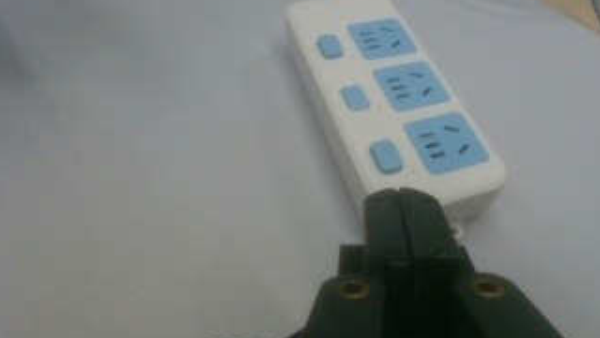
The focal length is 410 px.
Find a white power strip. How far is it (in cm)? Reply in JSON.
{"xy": [407, 141], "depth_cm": 20.3}
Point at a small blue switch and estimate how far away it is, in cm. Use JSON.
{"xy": [385, 153], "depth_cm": 19.6}
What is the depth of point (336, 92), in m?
0.218
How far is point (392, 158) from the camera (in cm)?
19.5
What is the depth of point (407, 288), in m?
0.082
